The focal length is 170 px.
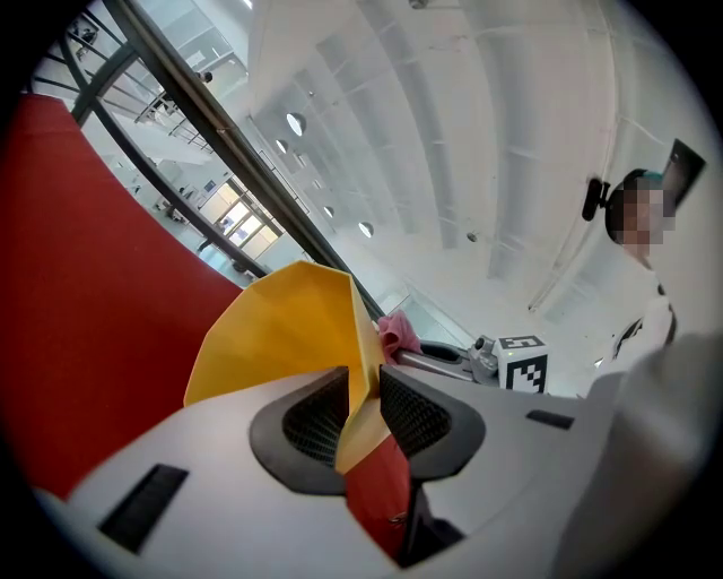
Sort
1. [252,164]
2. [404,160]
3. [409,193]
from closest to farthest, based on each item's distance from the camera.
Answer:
[252,164] < [404,160] < [409,193]

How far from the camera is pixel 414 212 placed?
4.042m

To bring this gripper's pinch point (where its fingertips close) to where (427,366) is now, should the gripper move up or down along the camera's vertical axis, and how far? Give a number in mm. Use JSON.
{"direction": "down", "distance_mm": 44}

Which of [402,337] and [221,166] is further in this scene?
[221,166]

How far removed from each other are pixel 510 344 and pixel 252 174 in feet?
1.990

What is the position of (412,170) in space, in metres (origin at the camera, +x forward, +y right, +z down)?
(3.200, 1.098, -2.465)

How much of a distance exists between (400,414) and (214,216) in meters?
7.324

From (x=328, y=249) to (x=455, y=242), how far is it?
3867mm

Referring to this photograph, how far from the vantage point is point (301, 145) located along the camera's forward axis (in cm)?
439.5

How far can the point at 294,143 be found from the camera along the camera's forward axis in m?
4.335

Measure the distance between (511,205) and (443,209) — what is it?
147.4cm

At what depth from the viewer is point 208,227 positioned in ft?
1.195

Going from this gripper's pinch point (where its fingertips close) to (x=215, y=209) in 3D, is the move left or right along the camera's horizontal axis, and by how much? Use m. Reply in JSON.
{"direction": "left", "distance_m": 5.077}

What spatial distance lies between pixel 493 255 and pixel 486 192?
4.200 ft

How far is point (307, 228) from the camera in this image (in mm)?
507

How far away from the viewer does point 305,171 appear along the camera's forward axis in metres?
5.131

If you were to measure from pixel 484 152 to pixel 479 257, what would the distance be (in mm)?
2141

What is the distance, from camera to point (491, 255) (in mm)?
2970

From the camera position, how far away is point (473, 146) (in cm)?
188.2

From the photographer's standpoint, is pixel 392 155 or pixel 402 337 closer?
pixel 402 337

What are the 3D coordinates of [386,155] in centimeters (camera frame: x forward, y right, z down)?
(337.0, 57.6, -297.7)

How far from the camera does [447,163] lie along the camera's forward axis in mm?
2499

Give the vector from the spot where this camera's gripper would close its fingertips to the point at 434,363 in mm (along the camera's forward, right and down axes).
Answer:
(74, 78, 41)

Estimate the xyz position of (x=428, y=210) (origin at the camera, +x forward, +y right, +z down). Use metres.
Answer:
(3.652, 1.556, -1.717)

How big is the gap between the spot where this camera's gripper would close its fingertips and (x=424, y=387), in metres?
0.041

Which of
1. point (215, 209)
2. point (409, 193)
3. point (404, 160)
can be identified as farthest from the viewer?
point (215, 209)

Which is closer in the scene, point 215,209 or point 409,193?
point 409,193
